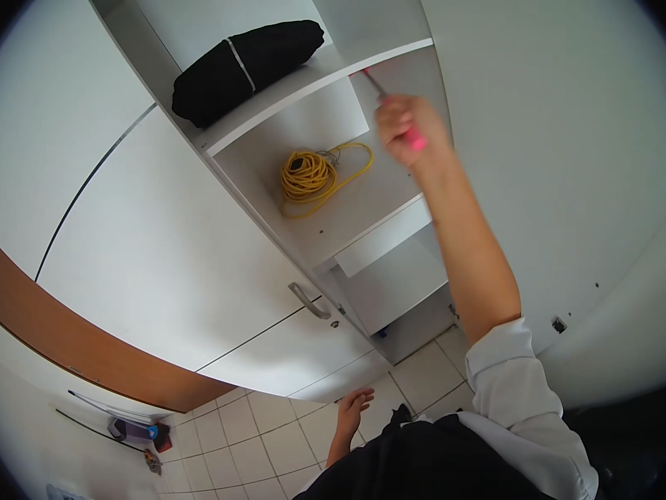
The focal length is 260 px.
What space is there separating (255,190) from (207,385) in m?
1.427

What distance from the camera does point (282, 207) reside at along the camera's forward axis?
2.285 feet

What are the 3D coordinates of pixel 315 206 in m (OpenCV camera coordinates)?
(-0.044, -0.110, 0.643)

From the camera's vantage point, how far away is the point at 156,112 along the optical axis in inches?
7.86

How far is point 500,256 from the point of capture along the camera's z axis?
0.742 ft

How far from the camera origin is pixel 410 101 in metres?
0.225

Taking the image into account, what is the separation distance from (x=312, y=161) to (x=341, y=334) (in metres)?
0.476

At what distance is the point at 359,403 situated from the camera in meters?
0.453

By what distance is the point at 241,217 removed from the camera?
33.2cm

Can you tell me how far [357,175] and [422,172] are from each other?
1.444 feet

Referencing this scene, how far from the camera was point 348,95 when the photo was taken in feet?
2.324

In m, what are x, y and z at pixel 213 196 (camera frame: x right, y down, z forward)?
(-0.153, -0.068, 0.297)

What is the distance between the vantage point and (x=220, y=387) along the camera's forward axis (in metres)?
1.456

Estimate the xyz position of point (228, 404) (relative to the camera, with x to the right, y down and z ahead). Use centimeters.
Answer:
(-74.7, 109.8, 146.4)

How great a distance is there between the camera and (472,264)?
0.743 feet

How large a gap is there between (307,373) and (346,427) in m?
0.384

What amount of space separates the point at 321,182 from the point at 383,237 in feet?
0.728

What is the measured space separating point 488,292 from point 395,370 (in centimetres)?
119.6
